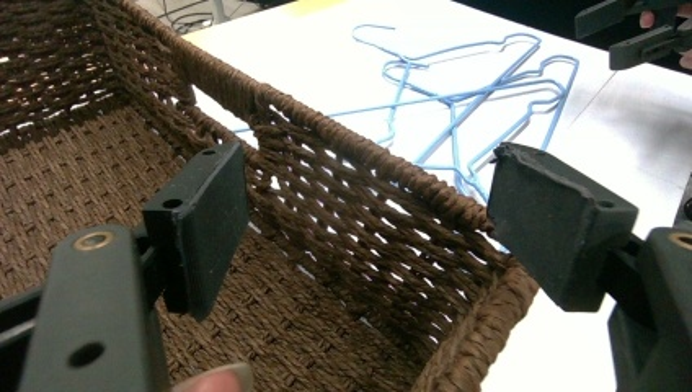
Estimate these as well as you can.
Comparing the spot at pixel x=477, y=84 with the spot at pixel x=195, y=126, the nearer to the camera is the spot at pixel x=195, y=126.
As for the spot at pixel x=431, y=136 and the spot at pixel x=627, y=371, the farther away is the spot at pixel x=431, y=136.
The camera is separated from the spot at pixel x=392, y=167 by 139 mm.
Between the spot at pixel x=526, y=30 and the spot at pixel x=36, y=185, the lens is nearest to the spot at pixel x=36, y=185.
Going straight from the spot at pixel x=195, y=126 to the spot at pixel x=431, y=136 covers 214 mm.
